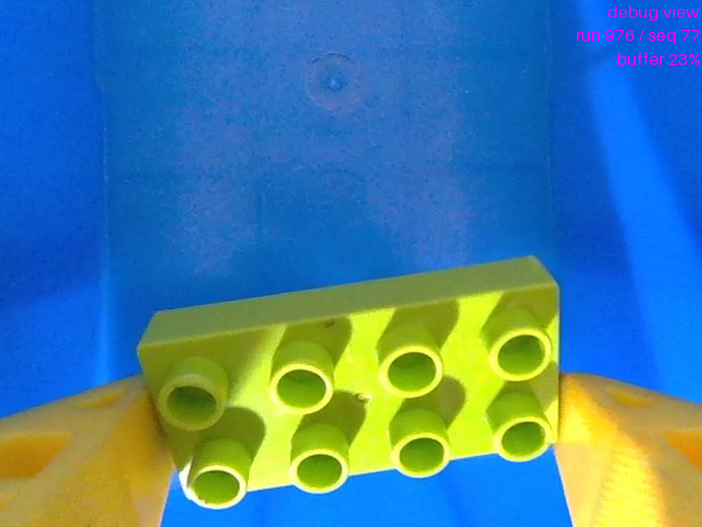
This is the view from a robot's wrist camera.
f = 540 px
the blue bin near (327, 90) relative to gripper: left by 0.9cm; up by 3.3cm; forward by 8.2cm
